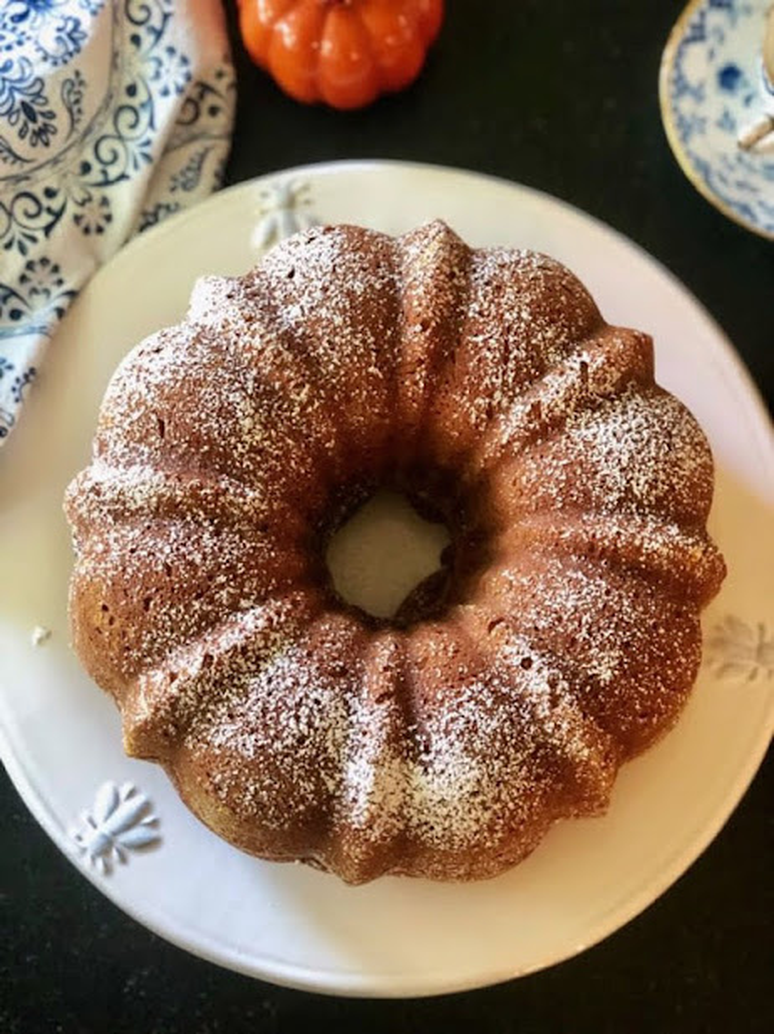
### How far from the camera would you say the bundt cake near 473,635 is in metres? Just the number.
0.699

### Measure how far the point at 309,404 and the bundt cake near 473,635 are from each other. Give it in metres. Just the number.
0.108

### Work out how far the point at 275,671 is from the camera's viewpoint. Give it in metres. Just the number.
0.690

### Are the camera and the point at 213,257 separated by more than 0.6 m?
yes

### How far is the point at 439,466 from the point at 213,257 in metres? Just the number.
0.139

